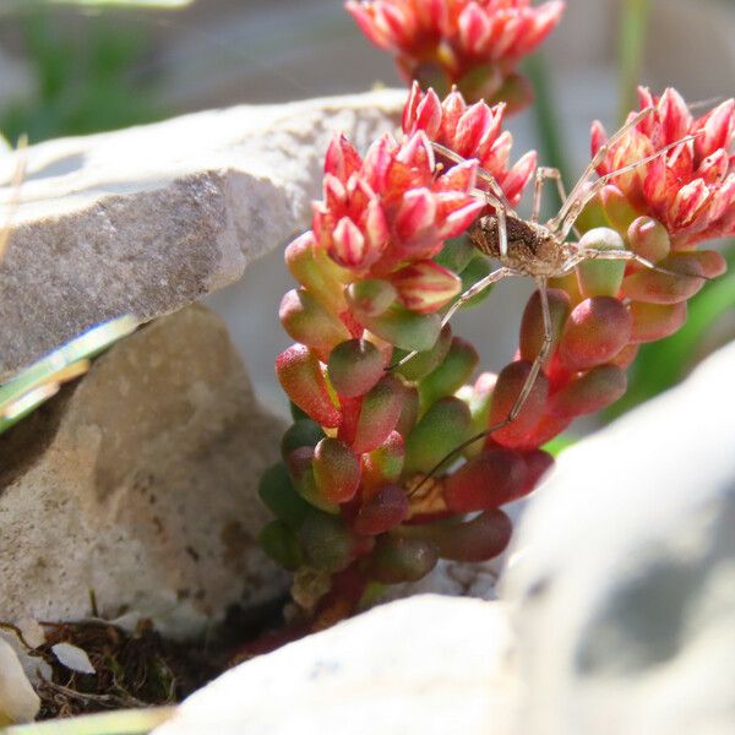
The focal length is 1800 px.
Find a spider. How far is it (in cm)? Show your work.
Position in the image: (539, 246)
Endpoints: (422, 482), (649, 107)
Span in pixels = √((649 - 422)² + (482 - 107)²) = 438 px
True span ≈ 3.6 cm
Depth = focal length · true span / span in pixels = 1800 · 3.6 / 438 = 14.8 cm
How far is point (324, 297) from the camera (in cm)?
13.7
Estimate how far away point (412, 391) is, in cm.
14.8
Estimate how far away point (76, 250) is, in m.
0.14
